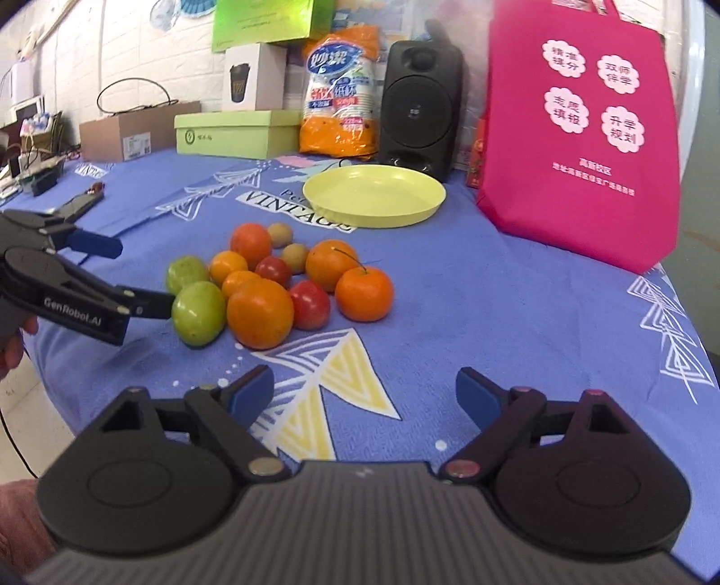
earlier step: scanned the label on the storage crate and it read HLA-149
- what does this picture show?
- a pile of colorful round fruit sits on a blue tablecloth in front of a gripper, with a plate, a bag, a speaker and some boxes further back.
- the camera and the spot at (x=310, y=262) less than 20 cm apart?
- No
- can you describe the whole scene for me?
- a table with a blue patterned cloth has a cluster of orange, green, red and tan round fruit on it, with a yellow plate behind them. at the back there are boxes, an orange and white package, a black speaker and a big pink bag against a white brick wall. a dark gripper is at the bottom, and part of another robot arm reaches in from the left.
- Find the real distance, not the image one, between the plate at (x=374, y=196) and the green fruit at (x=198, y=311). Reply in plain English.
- Around 32 cm.
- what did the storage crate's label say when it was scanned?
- the crate's label read HLA-149.
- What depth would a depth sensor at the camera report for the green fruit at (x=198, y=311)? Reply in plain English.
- About 21 cm.
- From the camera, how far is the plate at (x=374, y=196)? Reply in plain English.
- 46 cm, roughly.
